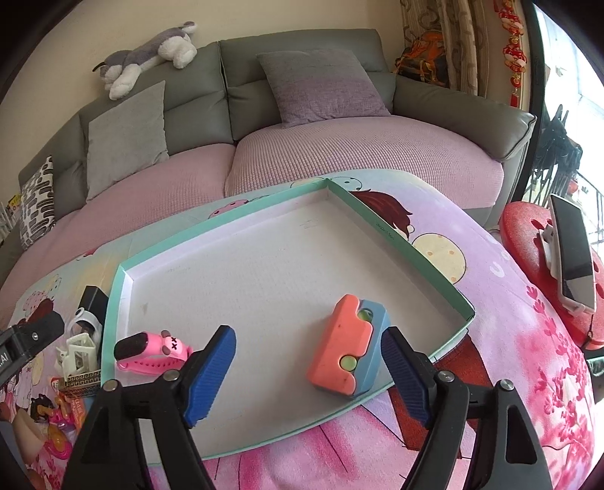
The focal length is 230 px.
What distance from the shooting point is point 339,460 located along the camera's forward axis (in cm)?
10.7

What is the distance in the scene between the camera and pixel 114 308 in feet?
0.611

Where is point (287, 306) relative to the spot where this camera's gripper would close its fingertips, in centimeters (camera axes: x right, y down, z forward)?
(-1.7, -0.3, 6.1)

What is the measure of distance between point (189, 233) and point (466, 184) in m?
0.624

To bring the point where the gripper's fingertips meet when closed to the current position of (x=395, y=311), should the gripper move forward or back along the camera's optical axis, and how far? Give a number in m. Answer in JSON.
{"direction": "forward", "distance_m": 0.045}

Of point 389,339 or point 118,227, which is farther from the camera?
point 118,227

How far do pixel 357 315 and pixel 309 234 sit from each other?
0.121m

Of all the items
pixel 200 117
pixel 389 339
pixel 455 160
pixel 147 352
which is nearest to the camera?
pixel 389 339

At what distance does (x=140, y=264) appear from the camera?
23.4 cm

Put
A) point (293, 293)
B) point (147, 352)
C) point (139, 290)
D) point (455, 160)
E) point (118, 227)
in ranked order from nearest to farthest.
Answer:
point (147, 352)
point (293, 293)
point (139, 290)
point (118, 227)
point (455, 160)

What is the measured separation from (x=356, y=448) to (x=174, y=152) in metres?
0.968

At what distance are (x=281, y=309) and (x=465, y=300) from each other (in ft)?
0.474

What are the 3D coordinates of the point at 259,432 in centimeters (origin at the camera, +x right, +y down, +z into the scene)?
(-3.1, 11.1, 12.5)

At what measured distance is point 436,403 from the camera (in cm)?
6.0

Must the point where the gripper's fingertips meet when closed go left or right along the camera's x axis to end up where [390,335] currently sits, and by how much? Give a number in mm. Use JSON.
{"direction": "right", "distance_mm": 38}

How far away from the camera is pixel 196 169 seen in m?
0.520

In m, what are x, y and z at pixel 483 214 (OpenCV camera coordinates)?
(0.567, -0.167, 0.571)

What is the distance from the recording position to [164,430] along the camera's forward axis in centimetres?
4.3

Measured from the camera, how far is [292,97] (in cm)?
61.5

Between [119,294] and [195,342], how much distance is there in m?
0.127

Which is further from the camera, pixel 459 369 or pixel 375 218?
pixel 375 218

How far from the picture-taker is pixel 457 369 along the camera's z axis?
13.1 centimetres

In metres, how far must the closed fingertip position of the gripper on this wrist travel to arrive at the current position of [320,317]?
0.051

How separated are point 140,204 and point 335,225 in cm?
45.3

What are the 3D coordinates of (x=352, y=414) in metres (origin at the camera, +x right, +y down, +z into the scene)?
(0.030, 0.096, 0.127)

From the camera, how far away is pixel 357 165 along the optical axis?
42.8cm

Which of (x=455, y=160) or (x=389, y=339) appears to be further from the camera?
(x=455, y=160)
